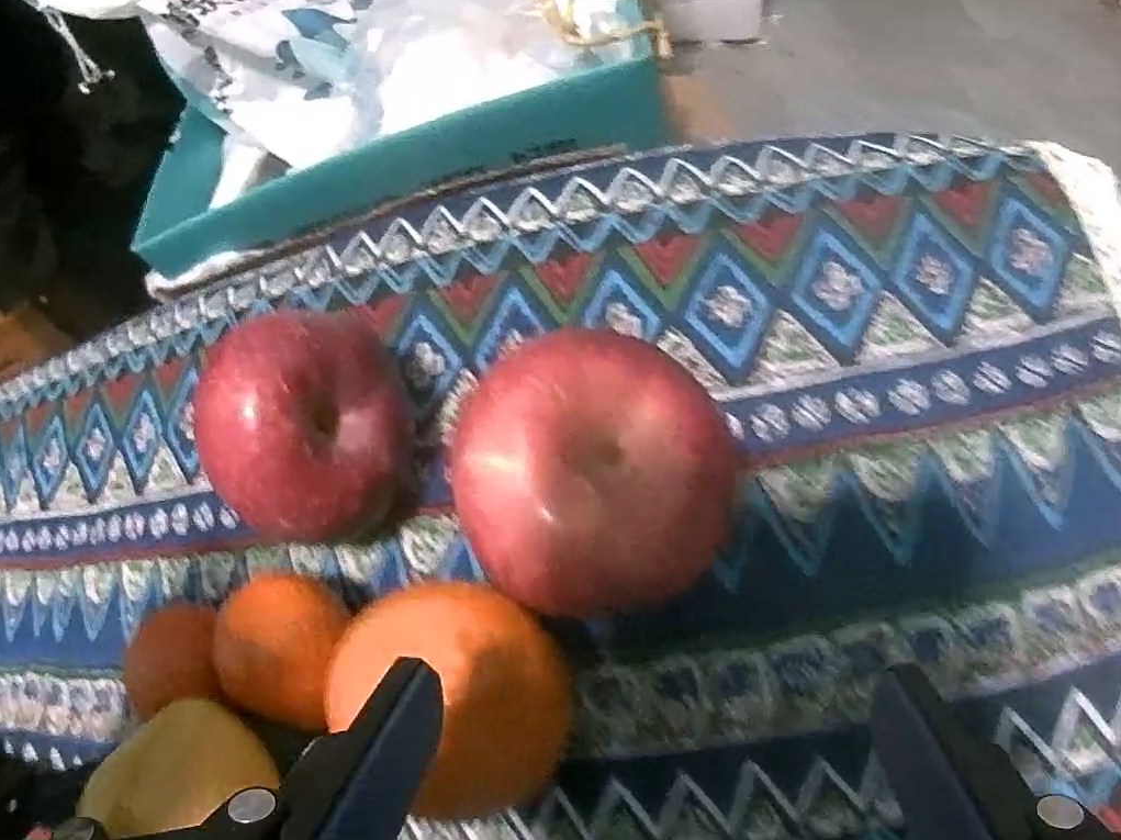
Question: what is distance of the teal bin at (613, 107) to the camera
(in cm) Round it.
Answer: It's about 32 cm away.

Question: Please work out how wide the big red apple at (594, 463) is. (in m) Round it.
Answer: Around 0.07 m across.

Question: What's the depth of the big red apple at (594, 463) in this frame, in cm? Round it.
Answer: That's 15 cm.

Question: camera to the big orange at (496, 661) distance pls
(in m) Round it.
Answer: Depth: 0.14 m.

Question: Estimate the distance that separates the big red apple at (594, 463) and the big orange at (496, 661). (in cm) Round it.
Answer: Around 5 cm, point to point.

